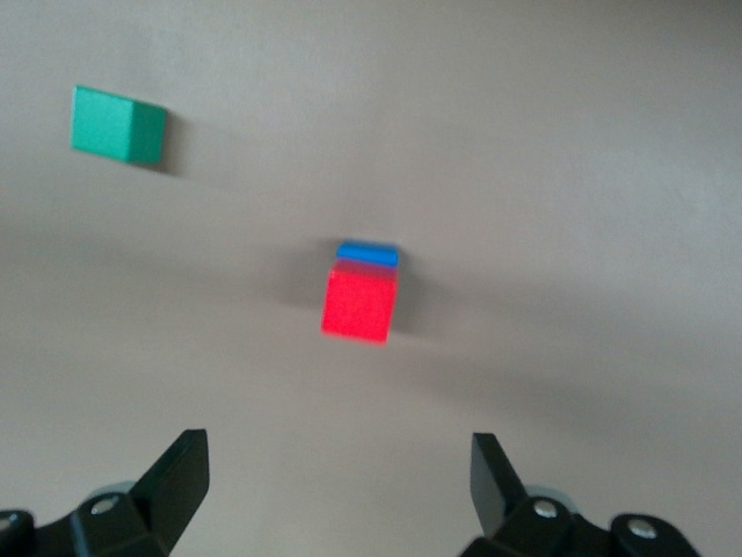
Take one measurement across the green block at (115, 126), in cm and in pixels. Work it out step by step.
Real size ≈ 4.8 cm
Edge pixels: (108, 157), (123, 97)
Apparent size = √((123 − 108)² + (157 − 97)²) = 62 px
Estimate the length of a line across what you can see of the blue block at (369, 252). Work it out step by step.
Real size ≈ 5.0 cm
Edge pixels: (338, 248), (398, 257)
Apparent size = √((398 − 338)² + (257 − 248)²) = 61 px
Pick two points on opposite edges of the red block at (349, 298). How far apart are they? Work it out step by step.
Real size ≈ 4.6 cm
Edge pixels: (326, 295), (391, 306)
Apparent size = √((391 − 326)² + (306 − 295)²) = 66 px
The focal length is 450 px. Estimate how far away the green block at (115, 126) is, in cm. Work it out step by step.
Depth = focal length × real size / apparent size = 450 × 4.8 / 62 = 34.8 cm
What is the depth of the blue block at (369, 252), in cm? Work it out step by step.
Depth = focal length × real size / apparent size = 450 × 5.0 / 61 = 36.9 cm
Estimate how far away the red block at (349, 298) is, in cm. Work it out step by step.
Depth = focal length × real size / apparent size = 450 × 4.6 / 66 = 31.4 cm
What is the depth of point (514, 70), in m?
0.37
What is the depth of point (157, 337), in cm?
44.2
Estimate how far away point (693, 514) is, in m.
0.46
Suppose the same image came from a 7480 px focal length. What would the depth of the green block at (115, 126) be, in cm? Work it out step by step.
Depth = focal length × real size / apparent size = 7480 × 4.8 / 62 = 579.1 cm
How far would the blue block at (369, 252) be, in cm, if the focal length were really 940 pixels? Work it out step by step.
Depth = focal length × real size / apparent size = 940 × 5.0 / 61 = 77.0 cm
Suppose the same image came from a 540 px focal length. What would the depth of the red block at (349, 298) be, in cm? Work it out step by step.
Depth = focal length × real size / apparent size = 540 × 4.6 / 66 = 37.6 cm
